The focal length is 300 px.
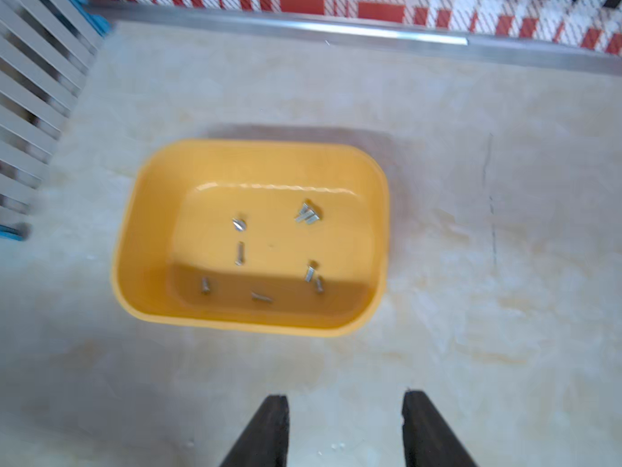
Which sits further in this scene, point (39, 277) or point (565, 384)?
point (39, 277)

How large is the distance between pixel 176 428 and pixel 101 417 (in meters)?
0.079

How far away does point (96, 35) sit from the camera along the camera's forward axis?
1.522 ft

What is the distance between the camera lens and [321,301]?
315mm

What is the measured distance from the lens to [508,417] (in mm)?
259

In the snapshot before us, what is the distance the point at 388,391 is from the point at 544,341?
0.159 metres

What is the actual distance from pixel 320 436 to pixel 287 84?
15.04 inches

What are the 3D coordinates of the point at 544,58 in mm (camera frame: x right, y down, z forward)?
(303, -211, 371)

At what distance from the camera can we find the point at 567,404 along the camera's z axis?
25.4cm

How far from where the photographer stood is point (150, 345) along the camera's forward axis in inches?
13.18

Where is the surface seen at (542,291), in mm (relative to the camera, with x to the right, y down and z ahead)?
(236, 55, 285)

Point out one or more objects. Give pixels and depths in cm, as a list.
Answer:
- yellow storage box (148, 221): 32.6 cm

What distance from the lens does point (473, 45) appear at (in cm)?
40.3

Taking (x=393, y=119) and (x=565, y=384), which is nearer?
(x=565, y=384)

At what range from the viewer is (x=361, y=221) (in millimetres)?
332

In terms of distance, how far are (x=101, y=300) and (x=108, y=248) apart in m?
0.056

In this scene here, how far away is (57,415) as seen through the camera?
0.328 metres

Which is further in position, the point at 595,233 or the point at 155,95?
the point at 155,95
